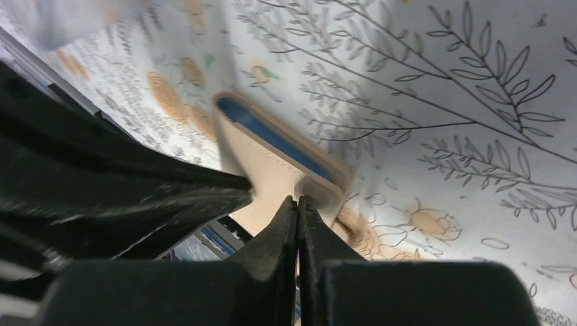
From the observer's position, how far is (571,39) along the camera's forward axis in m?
0.063

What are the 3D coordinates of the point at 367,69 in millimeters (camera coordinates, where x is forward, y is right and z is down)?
(101, 25, -29)

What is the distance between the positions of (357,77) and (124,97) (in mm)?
251

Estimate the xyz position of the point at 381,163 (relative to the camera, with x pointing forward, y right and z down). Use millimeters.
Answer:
(122, 35, 0)

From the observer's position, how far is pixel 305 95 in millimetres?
128

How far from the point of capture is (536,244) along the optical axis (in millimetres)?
97

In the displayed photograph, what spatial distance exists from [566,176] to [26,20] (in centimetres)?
48.5

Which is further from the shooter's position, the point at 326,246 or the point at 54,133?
the point at 54,133

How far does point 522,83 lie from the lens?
0.241 ft

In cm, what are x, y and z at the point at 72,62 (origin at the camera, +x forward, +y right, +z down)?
(34.3, -22.1, -10.3)

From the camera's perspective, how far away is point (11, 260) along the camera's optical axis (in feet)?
0.356

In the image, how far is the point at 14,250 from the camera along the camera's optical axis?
0.365 feet

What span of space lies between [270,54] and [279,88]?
15 millimetres

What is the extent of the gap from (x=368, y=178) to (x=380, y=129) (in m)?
0.027

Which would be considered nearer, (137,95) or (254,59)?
(254,59)

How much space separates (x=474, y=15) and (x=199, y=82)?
5.62 inches

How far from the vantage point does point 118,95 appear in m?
0.305

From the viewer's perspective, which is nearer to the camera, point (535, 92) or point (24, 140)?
point (535, 92)

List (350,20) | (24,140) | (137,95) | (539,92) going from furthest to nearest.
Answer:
1. (137,95)
2. (24,140)
3. (350,20)
4. (539,92)

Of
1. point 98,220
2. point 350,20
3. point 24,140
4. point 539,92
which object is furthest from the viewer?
point 98,220

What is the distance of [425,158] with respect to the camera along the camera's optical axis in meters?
0.107

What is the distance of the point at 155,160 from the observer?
0.152m
